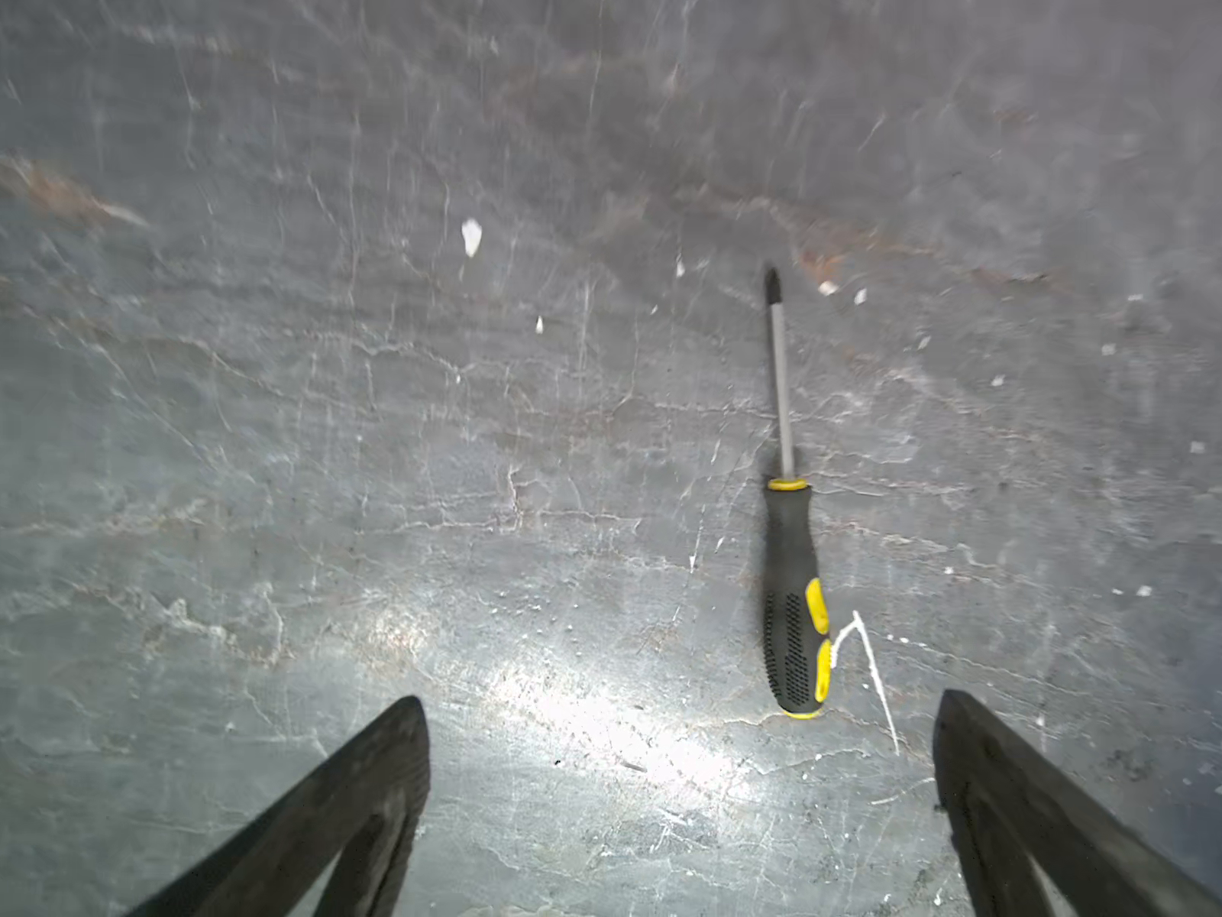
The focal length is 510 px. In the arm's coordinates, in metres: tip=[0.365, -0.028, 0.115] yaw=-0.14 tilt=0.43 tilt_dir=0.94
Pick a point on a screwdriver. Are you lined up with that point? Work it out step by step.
Screwdriver: at (798, 647)
Spot straight below the gripper: (620, 560)
Error right in the picture ~ 0.062 m
Error up in the picture ~ -0.029 m
Picture right, in the arm's axes = (cos(yaw), sin(yaw)) = (cos(-0.14), sin(-0.14)) = (0.990, -0.140)
Picture up, in the arm's axes = (-sin(yaw), cos(yaw)) = (0.140, 0.990)
Move = error right * picture right + error up * picture up = 0.062 * (0.990, -0.140) + (-0.029) * (0.140, 0.990) = (0.057, -0.037) m
New position = tip + move = (0.365, -0.028) + (0.057, -0.037) = (0.422, -0.065) m
Length of the move = sqrt(0.057**2 + (-0.037)**2) = 0.068 m
Lined up (within 0.02 m)? 0.068 >= 0.02, so no
